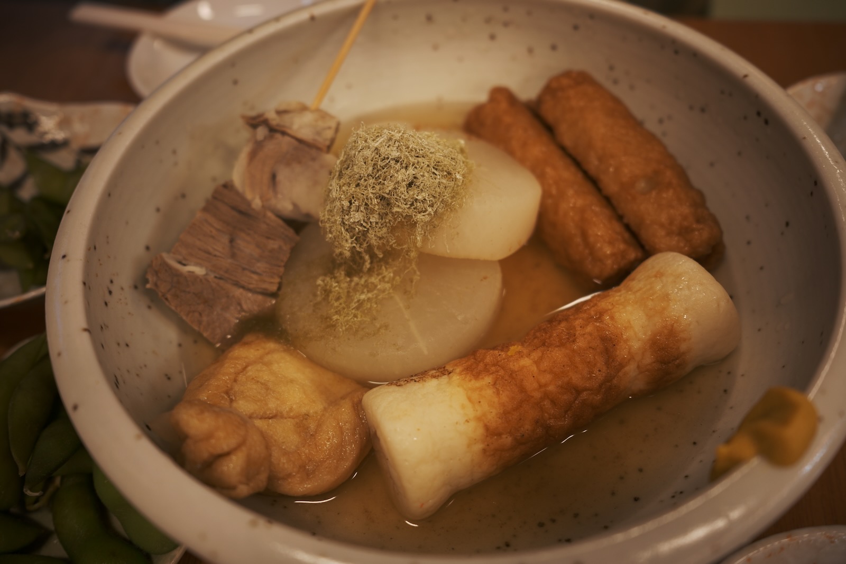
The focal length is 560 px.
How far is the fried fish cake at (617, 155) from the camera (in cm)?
21.2
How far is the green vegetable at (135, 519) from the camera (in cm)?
17.8
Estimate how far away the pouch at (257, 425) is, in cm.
16.4
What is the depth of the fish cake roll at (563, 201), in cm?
22.1
